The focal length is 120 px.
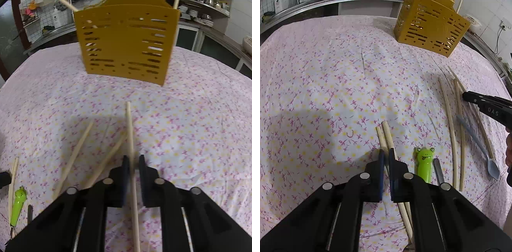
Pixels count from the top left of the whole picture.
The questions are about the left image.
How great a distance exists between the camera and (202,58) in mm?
245

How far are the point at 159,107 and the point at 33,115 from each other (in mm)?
212

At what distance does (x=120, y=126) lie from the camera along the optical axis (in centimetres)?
15.0

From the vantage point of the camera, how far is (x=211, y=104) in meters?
0.163

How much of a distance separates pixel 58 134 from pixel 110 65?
0.454 feet

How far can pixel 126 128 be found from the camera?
14.6cm

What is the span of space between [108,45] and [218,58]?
1.177 meters

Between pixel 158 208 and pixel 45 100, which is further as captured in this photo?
pixel 45 100

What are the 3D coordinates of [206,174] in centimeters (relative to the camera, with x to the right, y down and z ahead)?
(9.7, 5.9, 11.2)

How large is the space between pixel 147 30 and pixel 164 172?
0.578 ft

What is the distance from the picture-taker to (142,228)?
0.089 m

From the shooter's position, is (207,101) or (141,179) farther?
(207,101)

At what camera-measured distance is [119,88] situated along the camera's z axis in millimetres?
185

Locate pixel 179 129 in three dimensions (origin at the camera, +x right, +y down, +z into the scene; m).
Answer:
(0.070, 0.004, 0.144)

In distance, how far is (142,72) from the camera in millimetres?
180

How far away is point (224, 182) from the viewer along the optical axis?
101mm

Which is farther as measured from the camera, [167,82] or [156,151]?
[167,82]
